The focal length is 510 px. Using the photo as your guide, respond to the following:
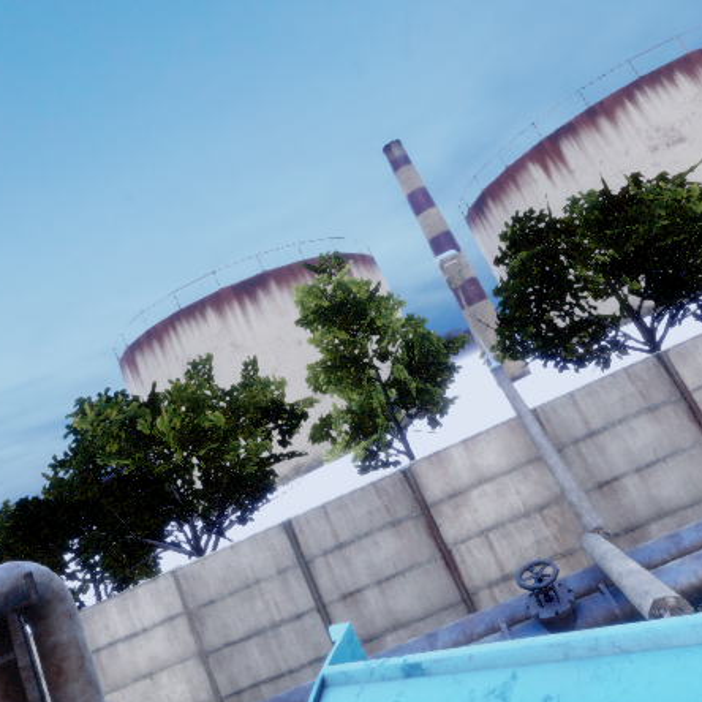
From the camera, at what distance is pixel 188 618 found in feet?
38.7

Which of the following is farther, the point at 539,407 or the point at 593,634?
the point at 539,407

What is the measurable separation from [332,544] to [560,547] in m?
4.67

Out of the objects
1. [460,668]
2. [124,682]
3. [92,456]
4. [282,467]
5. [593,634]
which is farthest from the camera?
[282,467]

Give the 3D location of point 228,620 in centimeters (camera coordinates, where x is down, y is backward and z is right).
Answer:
(583, -1162, -272)

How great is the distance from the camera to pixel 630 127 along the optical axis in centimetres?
7120

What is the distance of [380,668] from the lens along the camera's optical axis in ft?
18.3

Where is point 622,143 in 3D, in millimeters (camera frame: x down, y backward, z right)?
(-30139, -71688, 38826)

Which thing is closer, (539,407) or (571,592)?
(571,592)

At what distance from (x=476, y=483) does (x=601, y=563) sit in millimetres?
3089

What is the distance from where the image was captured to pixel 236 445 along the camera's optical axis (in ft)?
46.7

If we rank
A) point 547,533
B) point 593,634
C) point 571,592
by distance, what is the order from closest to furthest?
1. point 593,634
2. point 571,592
3. point 547,533

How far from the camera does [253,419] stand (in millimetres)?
15021

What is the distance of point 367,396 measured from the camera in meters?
19.1

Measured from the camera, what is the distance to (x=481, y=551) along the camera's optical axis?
11091 millimetres

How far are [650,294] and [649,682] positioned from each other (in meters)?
13.9

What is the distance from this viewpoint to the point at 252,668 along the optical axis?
11.5 meters

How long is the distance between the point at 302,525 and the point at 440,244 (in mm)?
63859

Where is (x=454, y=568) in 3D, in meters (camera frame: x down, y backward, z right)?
(4.42, -11.04, 2.10)

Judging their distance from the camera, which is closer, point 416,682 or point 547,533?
point 416,682

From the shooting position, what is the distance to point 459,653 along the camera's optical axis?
514 centimetres

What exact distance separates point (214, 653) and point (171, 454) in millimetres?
5178

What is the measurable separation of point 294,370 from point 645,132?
61015 mm
